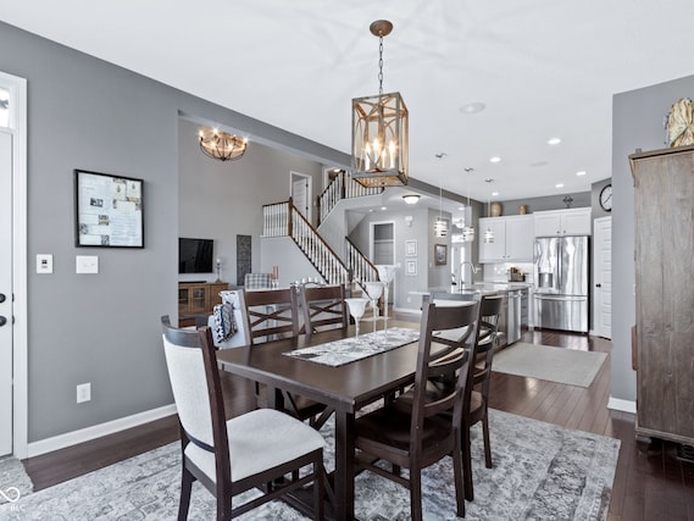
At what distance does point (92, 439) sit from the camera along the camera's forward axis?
2.72 meters

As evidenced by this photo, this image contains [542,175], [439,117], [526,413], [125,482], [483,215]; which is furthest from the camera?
[483,215]

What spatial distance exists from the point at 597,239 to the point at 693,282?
181 inches

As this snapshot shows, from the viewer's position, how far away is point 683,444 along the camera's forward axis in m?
2.49

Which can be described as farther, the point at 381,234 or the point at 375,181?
the point at 381,234

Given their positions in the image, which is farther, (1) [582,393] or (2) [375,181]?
(1) [582,393]

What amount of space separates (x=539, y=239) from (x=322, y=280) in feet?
14.3

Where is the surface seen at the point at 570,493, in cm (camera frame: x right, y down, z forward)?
(117, 122, 200)

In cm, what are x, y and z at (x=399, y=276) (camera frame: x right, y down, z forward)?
(134, 40, 977)

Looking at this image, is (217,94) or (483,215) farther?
(483,215)

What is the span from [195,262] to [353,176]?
21.6 ft

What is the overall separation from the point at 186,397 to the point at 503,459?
1.93 metres

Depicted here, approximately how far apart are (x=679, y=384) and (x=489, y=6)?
8.57 ft

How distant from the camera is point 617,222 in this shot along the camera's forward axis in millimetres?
3273

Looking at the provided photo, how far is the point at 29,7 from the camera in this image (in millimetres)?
2278

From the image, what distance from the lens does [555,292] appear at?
23.1 ft

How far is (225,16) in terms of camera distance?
2.32 metres

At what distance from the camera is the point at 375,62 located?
2.79m

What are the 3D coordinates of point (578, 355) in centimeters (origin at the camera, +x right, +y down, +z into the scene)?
(312, 128, 511)

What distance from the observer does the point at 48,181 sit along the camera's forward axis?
8.54 ft

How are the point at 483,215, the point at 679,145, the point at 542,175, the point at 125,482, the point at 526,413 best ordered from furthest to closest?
1. the point at 483,215
2. the point at 542,175
3. the point at 526,413
4. the point at 679,145
5. the point at 125,482

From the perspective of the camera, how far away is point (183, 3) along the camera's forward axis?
7.22 feet

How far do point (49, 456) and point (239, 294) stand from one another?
5.10 ft
